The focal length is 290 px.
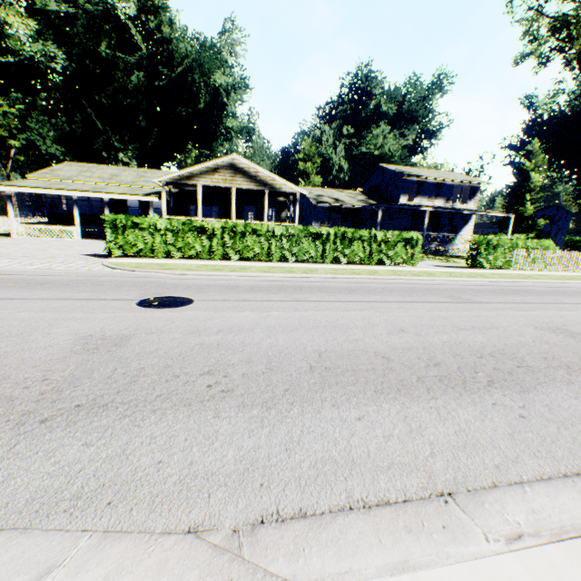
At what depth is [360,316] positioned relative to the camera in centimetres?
592

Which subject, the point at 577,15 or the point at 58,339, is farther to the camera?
the point at 577,15

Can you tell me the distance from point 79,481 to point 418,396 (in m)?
2.97

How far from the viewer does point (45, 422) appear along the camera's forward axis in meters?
2.39

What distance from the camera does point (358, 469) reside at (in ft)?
6.79

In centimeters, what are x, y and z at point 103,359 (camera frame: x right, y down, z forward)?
(-225, 84, 351)

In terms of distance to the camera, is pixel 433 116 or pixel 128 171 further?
pixel 433 116

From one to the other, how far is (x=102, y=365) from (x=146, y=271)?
22.4ft

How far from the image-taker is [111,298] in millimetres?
6242

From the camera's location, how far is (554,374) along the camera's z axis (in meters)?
3.75

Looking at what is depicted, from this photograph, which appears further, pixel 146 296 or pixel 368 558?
pixel 146 296

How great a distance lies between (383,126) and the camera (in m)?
43.0

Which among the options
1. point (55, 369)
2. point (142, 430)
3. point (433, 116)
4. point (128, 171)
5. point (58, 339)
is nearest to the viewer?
point (142, 430)

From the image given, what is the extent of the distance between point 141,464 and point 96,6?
5777 cm

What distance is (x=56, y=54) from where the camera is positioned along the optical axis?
3672 centimetres

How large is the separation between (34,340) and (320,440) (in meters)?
4.06

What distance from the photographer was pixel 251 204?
27.3 m

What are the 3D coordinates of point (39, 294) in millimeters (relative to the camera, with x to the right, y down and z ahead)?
(-5333, 87, 6172)

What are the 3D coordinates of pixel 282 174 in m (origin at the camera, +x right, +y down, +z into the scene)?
(-1.60, -23.94, 60.09)

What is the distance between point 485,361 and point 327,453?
303 cm

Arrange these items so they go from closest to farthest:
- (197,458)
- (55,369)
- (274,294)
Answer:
(197,458) → (55,369) → (274,294)

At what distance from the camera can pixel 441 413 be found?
279cm

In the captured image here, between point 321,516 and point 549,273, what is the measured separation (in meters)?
19.8
